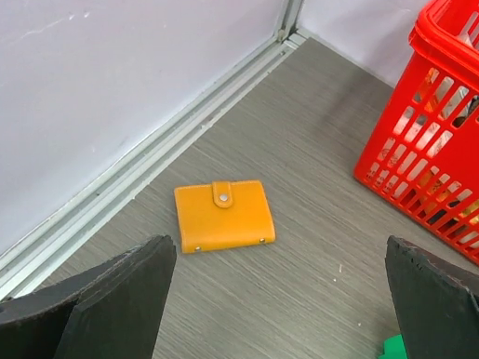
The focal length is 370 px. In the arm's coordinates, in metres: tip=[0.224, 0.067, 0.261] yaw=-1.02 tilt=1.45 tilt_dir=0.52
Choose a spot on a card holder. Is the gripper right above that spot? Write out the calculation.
Card holder: at (222, 217)
Spot straight below the gripper: (215, 354)
Error right in the image ~ -0.007 m
Error up in the image ~ 0.138 m
Image right, in the arm's axes = (cos(yaw), sin(yaw)) = (cos(-1.02), sin(-1.02)) = (0.523, -0.852)
Image up, in the arm's axes = (-sin(yaw), cos(yaw)) = (0.852, 0.523)
Move = error right * image right + error up * image up = -0.007 * (0.523, -0.852) + 0.138 * (0.852, 0.523) = (0.114, 0.078) m
Goal = tip + move = (0.224, 0.067) + (0.114, 0.078) = (0.338, 0.145) m
Distance to move = sqrt(0.114**2 + 0.078**2) = 0.138 m
Lined up (within 0.02 m)? 0.138 >= 0.02, so no
